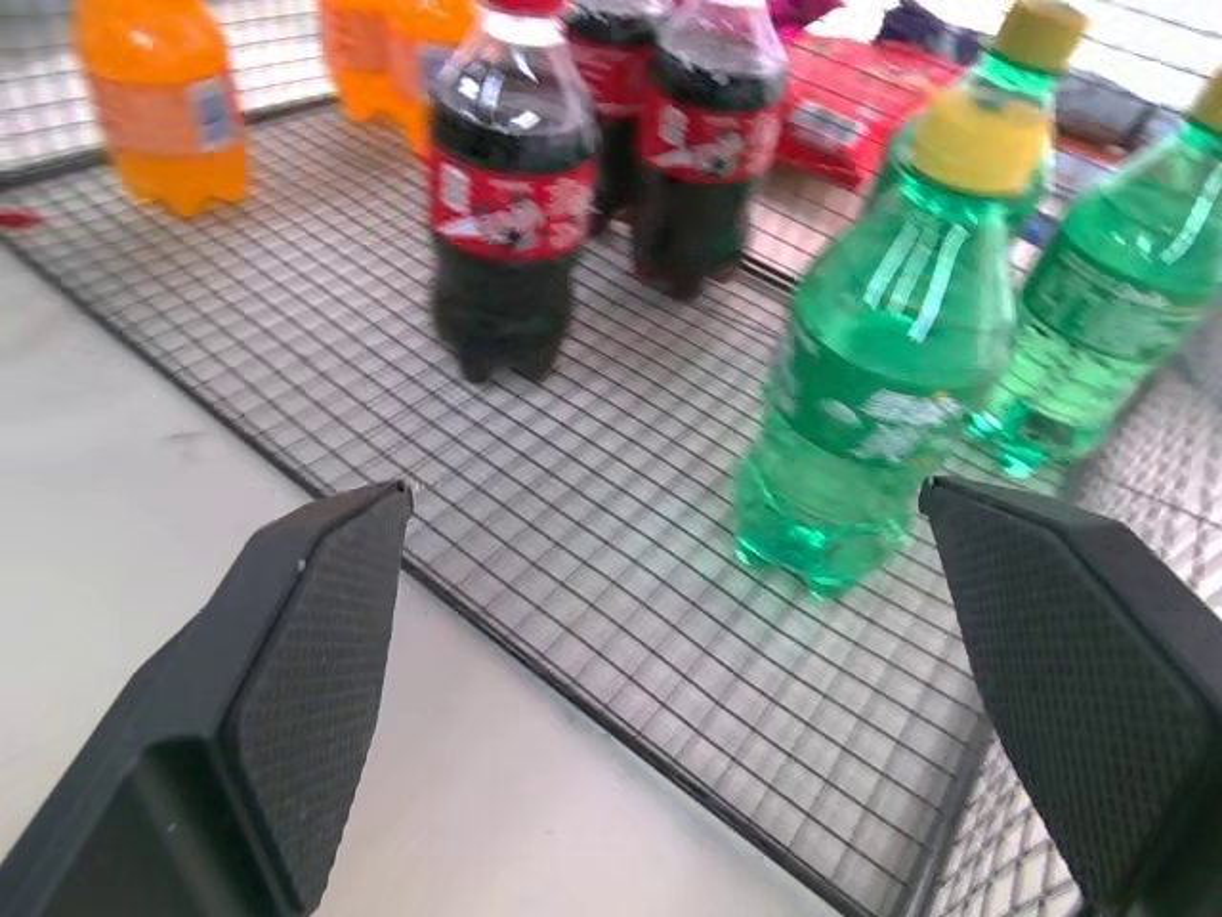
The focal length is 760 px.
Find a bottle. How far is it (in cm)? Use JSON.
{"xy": [869, 390], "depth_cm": 19.4}
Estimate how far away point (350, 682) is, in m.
0.079
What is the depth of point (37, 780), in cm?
18.9
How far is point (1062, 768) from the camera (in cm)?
7.3
